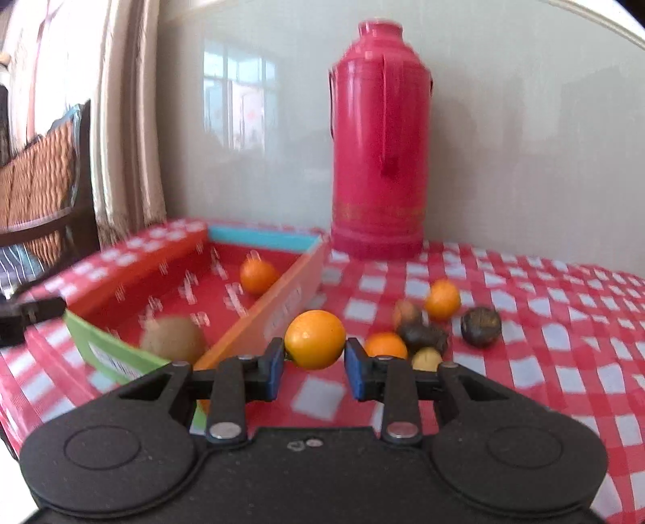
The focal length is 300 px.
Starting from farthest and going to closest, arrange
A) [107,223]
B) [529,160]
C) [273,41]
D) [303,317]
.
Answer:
[107,223], [273,41], [529,160], [303,317]

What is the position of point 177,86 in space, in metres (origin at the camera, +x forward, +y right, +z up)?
(0.584, -0.339, 0.465)

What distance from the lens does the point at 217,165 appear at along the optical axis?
0.631 m

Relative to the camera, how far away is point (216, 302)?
0.317 m

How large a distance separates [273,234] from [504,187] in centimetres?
41.0

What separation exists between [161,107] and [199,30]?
22.6cm

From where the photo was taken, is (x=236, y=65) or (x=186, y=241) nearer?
(x=186, y=241)

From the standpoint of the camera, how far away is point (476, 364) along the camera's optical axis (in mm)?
224

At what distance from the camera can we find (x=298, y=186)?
584 millimetres

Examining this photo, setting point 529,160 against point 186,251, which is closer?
point 186,251

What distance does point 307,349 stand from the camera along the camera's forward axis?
0.424 ft

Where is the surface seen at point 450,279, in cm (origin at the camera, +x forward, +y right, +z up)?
(36.6, 17.8, -0.8)

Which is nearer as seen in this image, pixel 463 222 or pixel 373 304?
pixel 373 304

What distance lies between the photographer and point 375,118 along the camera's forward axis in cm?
34.0

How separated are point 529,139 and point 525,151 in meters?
0.024

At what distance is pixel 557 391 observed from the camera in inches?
6.92

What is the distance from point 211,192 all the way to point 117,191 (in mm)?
241

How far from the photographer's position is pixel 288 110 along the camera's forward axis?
53.0 cm

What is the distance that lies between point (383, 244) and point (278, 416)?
0.286 meters

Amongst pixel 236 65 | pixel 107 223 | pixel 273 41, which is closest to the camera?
pixel 273 41

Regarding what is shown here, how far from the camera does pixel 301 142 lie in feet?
1.794

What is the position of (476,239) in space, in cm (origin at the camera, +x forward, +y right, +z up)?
(49.5, 29.9, 6.2)

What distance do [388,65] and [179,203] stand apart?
0.617m
